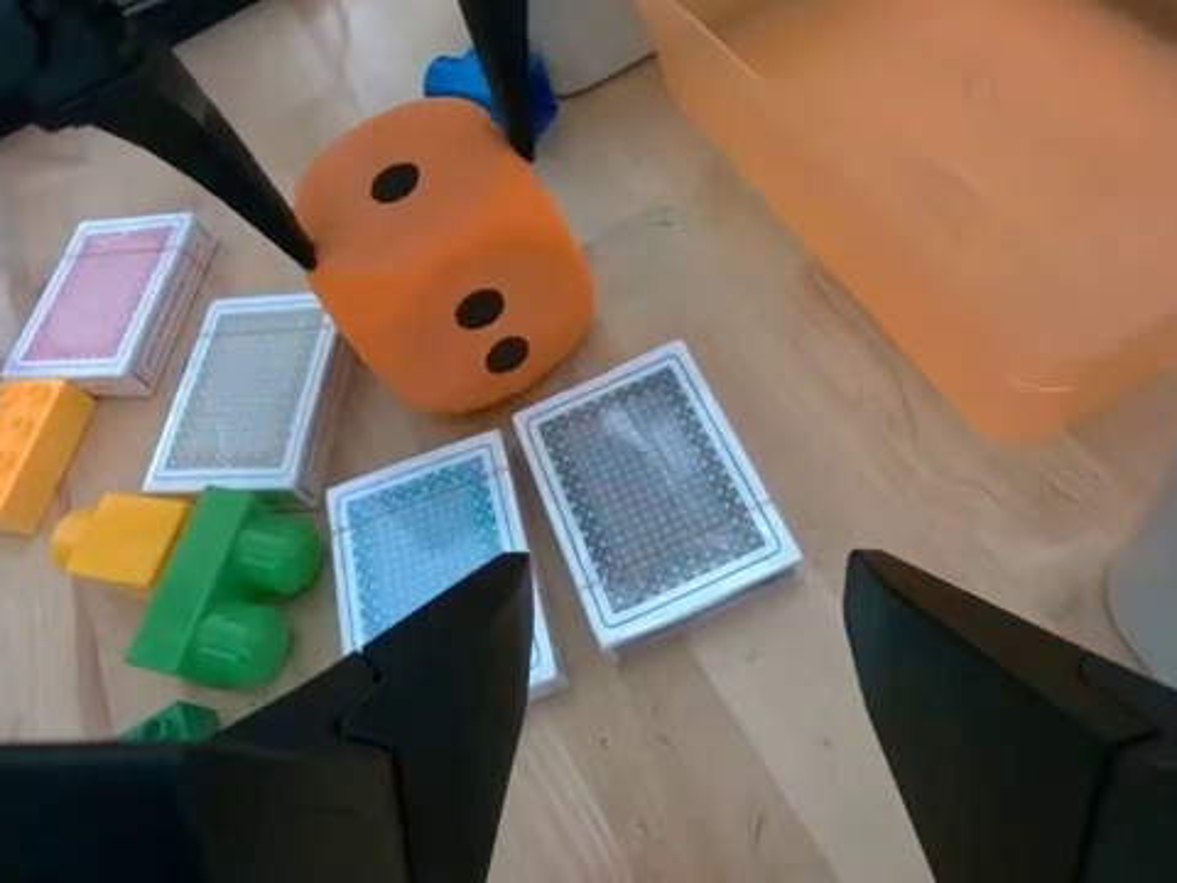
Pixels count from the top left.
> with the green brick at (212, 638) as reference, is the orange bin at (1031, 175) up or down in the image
up
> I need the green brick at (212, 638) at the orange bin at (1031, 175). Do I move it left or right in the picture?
right
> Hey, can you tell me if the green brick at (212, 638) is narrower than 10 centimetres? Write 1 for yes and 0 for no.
1
